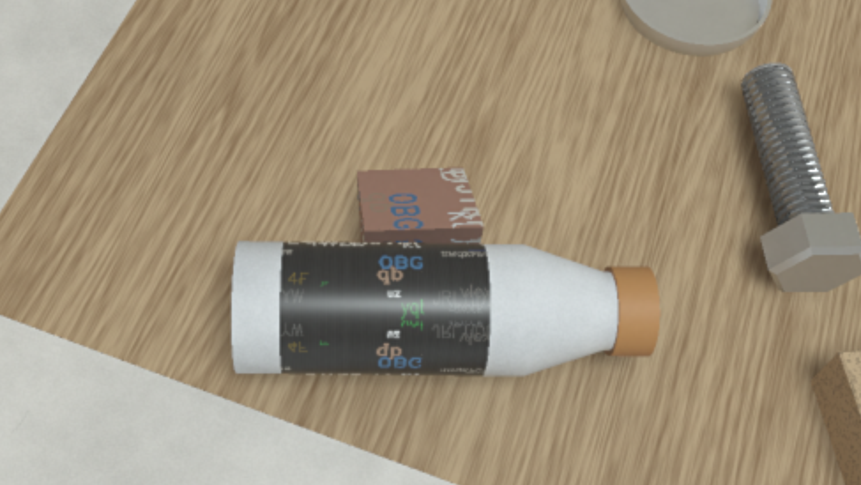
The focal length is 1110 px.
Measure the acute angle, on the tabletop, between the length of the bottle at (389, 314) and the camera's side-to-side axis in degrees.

2

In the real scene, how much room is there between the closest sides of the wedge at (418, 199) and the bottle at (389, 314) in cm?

0.4

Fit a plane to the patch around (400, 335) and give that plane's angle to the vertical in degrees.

41

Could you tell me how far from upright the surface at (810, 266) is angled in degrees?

0

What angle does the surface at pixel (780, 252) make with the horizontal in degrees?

60

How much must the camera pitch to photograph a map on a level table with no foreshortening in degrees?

30

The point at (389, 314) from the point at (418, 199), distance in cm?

6.6

